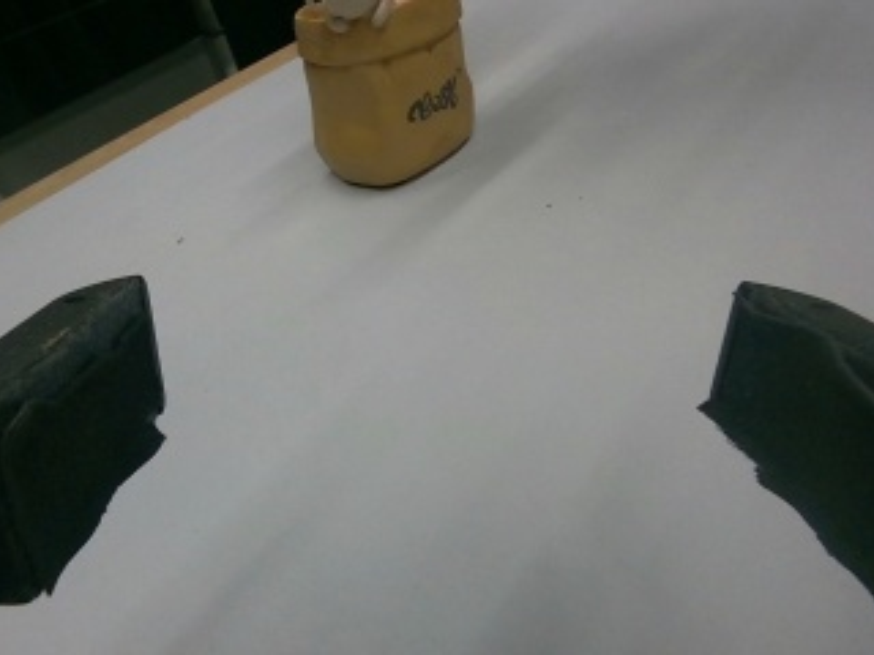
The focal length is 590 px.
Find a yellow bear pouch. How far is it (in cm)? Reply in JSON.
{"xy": [391, 88], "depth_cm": 26.0}
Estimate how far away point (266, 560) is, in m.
0.16
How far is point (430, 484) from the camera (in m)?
0.16
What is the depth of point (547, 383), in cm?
18.1
